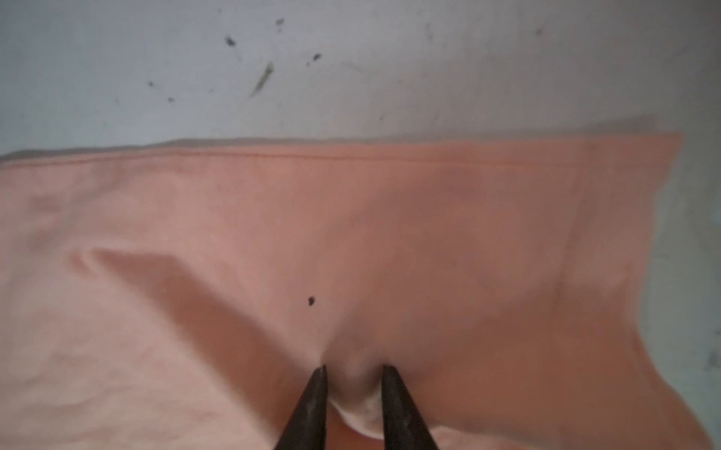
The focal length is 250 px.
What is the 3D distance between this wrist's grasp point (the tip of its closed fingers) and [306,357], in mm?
19

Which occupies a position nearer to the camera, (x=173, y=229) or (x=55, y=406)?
(x=173, y=229)

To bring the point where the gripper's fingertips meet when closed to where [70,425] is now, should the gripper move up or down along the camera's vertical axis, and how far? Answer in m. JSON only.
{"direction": "down", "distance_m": 0.027}

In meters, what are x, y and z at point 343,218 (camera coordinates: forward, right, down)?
(0.085, -0.004, -0.005)

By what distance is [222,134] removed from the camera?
0.084m

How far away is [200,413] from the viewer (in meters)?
0.105

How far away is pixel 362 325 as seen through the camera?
92 mm

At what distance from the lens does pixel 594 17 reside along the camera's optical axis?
2.73 inches

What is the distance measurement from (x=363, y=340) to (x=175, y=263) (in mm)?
73

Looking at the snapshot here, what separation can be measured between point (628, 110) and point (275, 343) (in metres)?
0.133

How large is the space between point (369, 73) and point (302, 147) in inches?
1.16

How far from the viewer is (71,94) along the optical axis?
85 millimetres

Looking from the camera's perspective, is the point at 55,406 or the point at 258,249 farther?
the point at 55,406

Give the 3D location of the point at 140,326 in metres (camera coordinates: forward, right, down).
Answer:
(0.097, -0.082, 0.032)

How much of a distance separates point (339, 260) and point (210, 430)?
9.0 cm

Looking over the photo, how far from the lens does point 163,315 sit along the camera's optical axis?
94mm

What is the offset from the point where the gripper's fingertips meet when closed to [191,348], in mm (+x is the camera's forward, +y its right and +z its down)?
(2, -61, -10)

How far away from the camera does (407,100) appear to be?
0.077 meters

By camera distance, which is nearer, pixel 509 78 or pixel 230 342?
pixel 509 78

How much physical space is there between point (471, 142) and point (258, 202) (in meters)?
0.071

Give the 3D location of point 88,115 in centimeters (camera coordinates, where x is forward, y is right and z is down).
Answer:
(8.6, -9.0, -3.8)

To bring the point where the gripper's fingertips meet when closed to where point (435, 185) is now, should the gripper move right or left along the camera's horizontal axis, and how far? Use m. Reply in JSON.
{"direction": "right", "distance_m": 0.027}

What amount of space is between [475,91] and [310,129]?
0.051 m

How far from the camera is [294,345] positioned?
96 millimetres

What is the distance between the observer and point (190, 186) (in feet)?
0.281
